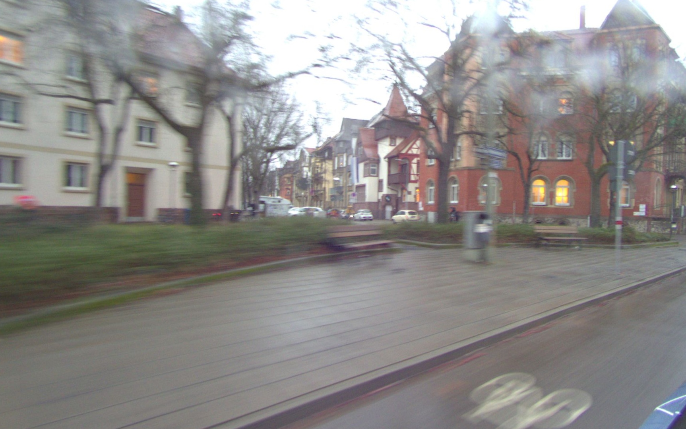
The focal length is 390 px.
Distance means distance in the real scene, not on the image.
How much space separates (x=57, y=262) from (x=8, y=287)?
1.02 meters

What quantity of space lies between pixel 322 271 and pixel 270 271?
3.35 ft

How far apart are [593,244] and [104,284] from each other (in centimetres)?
1676

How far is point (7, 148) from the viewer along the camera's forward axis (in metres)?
20.3

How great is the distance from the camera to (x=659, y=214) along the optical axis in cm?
3216

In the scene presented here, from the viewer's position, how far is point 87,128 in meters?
23.3

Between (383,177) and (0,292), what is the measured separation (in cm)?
5618

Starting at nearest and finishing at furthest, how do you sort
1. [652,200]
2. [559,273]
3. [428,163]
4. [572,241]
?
[559,273] < [572,241] < [652,200] < [428,163]

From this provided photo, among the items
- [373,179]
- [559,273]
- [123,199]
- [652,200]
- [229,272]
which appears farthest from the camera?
[373,179]

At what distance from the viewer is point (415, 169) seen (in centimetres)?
5469

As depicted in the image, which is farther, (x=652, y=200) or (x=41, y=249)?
(x=652, y=200)

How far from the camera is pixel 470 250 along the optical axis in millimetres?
10577

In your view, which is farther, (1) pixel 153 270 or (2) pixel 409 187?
(2) pixel 409 187

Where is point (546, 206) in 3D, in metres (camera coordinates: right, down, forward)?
(18.29, -0.67, 34.97)

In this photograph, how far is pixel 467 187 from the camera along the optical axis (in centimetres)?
3542

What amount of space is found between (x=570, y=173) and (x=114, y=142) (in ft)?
114

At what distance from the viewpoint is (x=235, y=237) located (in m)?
7.71

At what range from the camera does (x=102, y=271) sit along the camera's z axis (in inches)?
217

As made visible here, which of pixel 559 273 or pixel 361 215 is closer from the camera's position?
pixel 559 273

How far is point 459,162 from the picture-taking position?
121ft

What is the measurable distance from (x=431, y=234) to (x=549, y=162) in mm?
25700

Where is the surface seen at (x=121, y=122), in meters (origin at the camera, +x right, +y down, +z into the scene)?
(-11.42, -4.56, 20.67)

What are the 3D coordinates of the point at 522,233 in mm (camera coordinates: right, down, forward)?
(7411, 745, 16059)
